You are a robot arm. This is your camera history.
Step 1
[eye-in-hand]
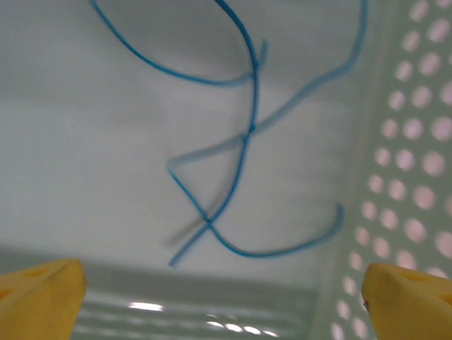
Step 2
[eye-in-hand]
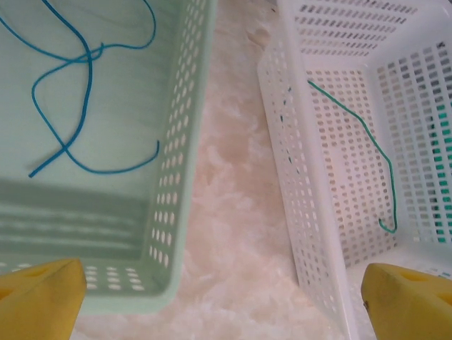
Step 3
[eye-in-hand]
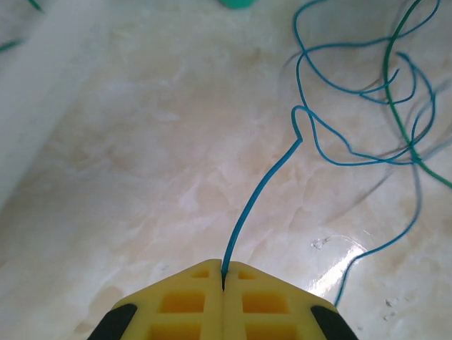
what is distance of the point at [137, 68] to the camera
20.9cm
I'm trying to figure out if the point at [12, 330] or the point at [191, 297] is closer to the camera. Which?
The point at [191, 297]
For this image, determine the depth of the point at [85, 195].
19.4cm
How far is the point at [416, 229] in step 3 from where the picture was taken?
22.2cm
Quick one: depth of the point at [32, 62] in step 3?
19.4cm
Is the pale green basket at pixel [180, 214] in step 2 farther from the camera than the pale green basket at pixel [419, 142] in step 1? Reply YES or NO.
YES
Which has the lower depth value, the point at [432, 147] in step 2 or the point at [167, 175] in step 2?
The point at [167, 175] in step 2
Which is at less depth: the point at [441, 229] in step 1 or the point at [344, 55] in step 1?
The point at [441, 229] in step 1
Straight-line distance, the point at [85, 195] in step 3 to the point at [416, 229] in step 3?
25.3cm
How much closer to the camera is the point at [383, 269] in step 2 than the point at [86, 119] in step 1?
6.5cm
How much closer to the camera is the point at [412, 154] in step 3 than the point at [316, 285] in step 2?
3.6cm
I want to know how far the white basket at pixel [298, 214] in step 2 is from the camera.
27.9cm
